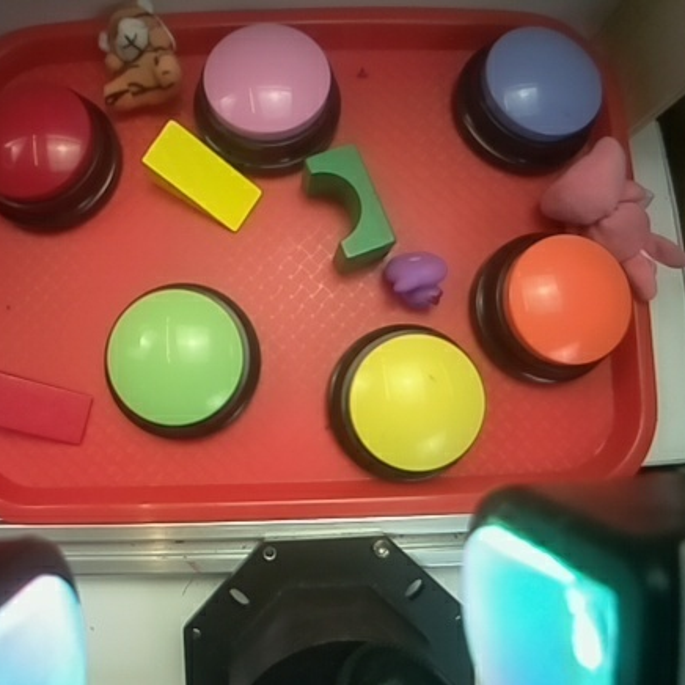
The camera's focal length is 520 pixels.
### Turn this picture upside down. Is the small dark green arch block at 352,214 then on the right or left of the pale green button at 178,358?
Left

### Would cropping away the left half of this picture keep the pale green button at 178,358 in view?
No

